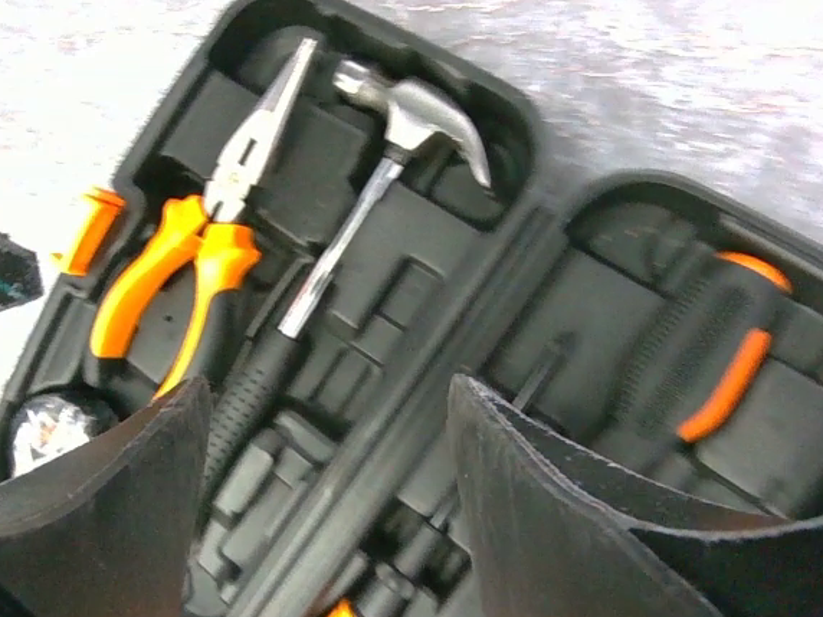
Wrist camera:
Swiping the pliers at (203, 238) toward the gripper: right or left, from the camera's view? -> right
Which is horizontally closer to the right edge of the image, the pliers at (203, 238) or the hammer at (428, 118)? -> the hammer
